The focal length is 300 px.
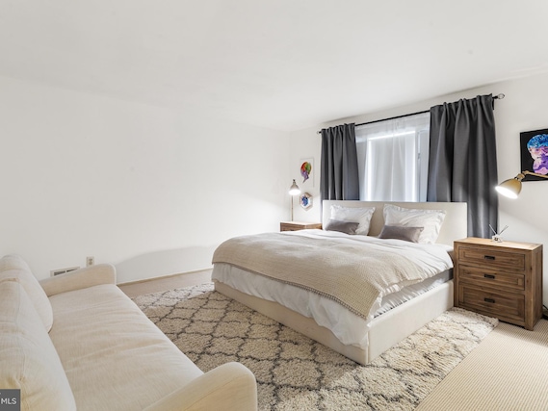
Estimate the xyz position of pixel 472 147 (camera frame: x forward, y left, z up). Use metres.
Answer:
(3.53, -2.25, 0.66)

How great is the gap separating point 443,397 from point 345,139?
367 centimetres

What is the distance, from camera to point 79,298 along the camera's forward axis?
1.99 m

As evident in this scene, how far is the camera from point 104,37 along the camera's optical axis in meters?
2.28

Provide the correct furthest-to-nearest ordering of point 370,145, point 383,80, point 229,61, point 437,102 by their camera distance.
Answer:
point 370,145, point 437,102, point 383,80, point 229,61

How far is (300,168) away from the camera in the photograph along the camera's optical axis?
5584 millimetres

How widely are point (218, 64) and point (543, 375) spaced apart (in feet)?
11.2

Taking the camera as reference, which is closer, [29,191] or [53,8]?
[53,8]

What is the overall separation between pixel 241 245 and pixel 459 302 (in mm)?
2242

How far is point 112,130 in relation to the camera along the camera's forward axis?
3.71 m

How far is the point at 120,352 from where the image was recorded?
1.34 m

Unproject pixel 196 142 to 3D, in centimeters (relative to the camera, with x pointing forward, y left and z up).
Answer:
(450, 117, 94)

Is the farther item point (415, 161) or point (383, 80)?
point (415, 161)

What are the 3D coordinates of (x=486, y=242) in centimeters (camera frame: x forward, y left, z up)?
(304, -208, -36)

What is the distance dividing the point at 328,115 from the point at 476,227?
2.47 meters

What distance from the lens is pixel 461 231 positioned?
3477 mm

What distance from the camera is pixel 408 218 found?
12.0ft

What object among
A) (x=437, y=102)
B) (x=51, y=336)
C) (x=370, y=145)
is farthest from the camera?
(x=370, y=145)

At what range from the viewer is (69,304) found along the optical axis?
190cm

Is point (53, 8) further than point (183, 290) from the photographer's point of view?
No

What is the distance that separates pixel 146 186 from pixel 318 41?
9.26 feet

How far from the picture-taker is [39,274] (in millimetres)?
3241

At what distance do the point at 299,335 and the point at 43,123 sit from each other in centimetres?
348
